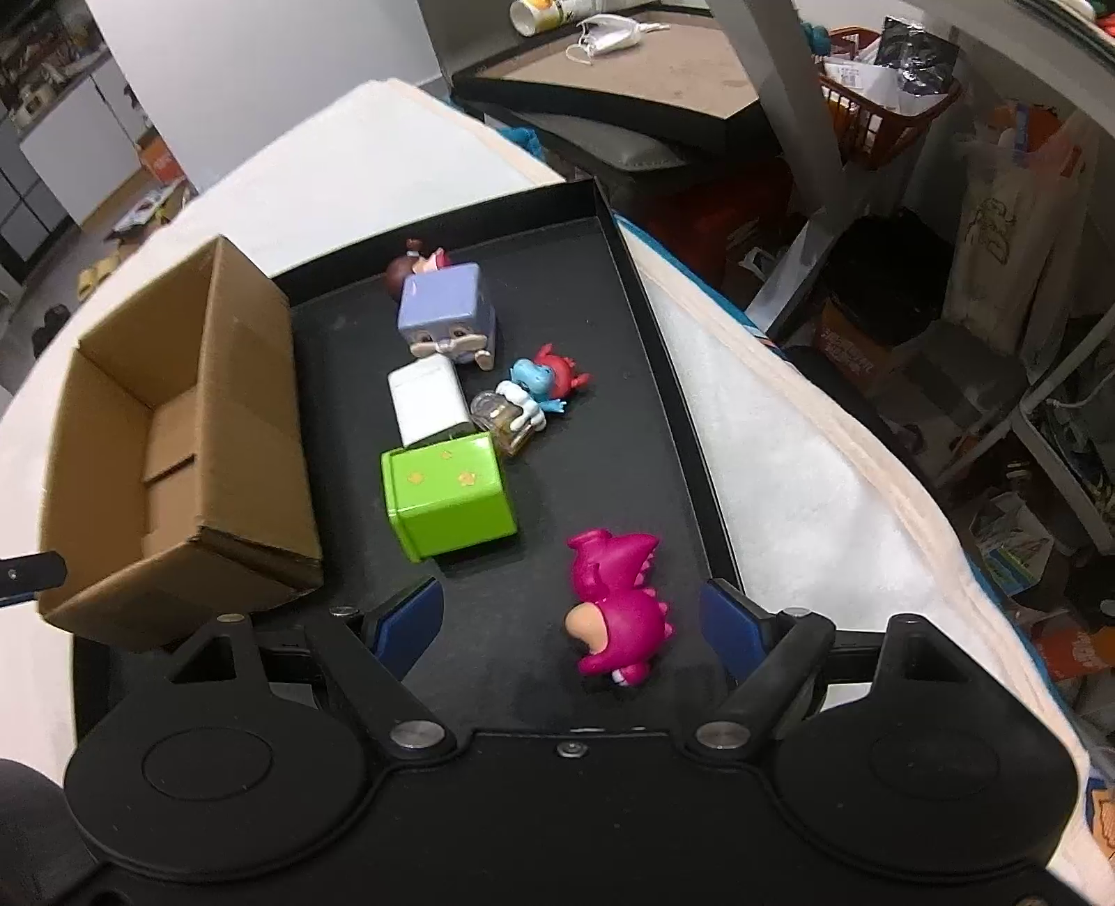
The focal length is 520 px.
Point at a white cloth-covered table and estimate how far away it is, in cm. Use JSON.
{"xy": [801, 474], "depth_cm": 23.7}
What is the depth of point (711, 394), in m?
0.26
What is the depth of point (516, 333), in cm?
29.5
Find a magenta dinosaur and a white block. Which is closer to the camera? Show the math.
Magenta dinosaur: at (619, 606), depth ≈ 20.1 cm
White block: at (428, 404), depth ≈ 26.0 cm
Compare the depths: 20.1 < 26.0
Closer: magenta dinosaur
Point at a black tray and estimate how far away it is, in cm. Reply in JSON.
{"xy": [614, 389], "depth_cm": 27.4}
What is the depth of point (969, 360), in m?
0.61
